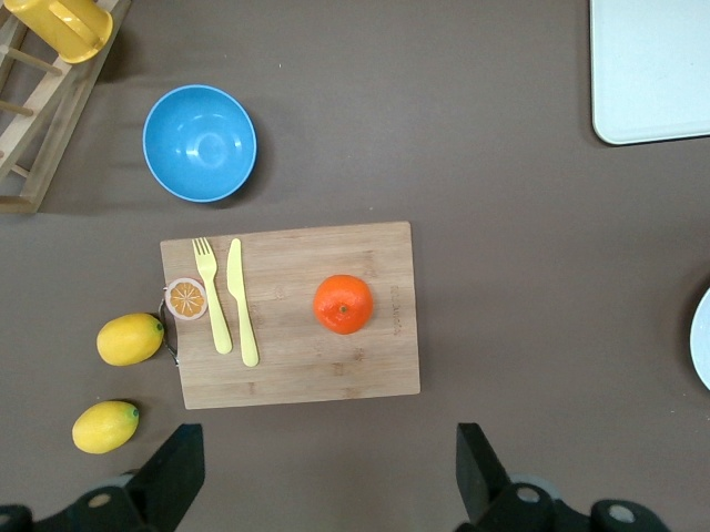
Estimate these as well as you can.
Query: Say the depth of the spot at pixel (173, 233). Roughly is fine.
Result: 575 mm.
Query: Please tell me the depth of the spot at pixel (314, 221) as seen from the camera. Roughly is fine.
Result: 573 mm.
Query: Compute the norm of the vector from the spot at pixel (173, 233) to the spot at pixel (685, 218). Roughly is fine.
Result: 685 mm.
